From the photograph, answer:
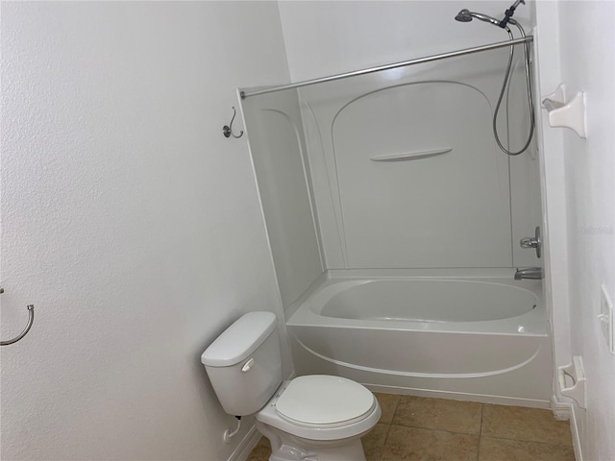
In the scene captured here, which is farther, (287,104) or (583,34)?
(287,104)

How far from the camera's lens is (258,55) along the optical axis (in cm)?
254

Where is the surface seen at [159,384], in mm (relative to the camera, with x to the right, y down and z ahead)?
(-558, 584, 1719)

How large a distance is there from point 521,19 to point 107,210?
2.22 m

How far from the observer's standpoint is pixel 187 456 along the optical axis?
1.84 metres

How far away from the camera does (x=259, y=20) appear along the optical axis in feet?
8.43

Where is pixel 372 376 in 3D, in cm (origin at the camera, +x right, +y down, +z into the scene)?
(36, 81, 253)

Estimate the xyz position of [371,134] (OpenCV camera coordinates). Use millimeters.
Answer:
(405, -606, 2879)

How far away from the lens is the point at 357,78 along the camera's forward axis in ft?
9.17

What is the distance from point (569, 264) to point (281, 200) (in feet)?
5.05

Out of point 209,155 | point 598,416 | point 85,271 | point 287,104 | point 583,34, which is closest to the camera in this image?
point 583,34

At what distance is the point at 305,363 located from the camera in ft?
8.75

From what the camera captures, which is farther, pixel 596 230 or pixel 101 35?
pixel 101 35

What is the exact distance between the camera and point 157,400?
170 centimetres

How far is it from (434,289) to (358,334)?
2.38 ft

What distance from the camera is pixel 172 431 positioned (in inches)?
69.6

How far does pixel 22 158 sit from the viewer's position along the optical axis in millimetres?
1267

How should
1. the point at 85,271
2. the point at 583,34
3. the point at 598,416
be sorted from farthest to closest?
the point at 85,271 → the point at 598,416 → the point at 583,34

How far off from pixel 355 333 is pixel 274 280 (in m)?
0.54

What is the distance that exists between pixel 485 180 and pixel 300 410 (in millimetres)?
1707

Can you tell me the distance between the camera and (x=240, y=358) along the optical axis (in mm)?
1846

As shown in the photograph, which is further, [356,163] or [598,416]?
[356,163]

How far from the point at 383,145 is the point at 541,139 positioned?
1.16 meters
